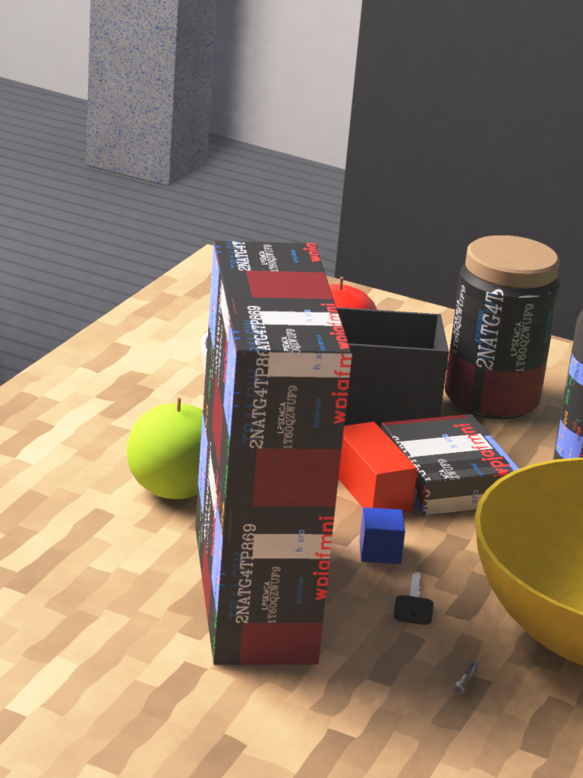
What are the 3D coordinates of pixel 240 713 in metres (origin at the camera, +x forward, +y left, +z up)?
(1.004, 0.030, -0.187)

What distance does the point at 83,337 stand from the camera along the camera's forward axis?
1.418 metres

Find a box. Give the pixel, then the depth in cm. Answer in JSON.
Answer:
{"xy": [449, 460], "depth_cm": 122.8}

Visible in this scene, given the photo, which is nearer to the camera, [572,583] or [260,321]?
[260,321]

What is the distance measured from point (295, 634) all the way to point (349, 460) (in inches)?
8.46

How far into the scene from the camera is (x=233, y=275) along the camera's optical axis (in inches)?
40.67

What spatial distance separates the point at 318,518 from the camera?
3.288ft

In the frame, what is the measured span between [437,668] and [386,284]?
238.7cm

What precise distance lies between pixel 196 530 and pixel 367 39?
2199mm

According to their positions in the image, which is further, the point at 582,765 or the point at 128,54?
the point at 128,54

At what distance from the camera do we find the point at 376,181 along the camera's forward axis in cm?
333.5

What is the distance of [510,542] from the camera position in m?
1.131

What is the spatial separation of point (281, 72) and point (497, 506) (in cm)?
299.6

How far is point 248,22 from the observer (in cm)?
400.0

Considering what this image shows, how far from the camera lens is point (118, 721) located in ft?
3.245

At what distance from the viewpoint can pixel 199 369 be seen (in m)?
1.384

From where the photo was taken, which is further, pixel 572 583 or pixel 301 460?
pixel 572 583

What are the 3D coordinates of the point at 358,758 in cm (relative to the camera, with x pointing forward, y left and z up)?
(97.7, -3.8, -20.7)

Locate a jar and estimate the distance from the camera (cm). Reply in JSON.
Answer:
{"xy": [502, 327], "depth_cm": 130.8}
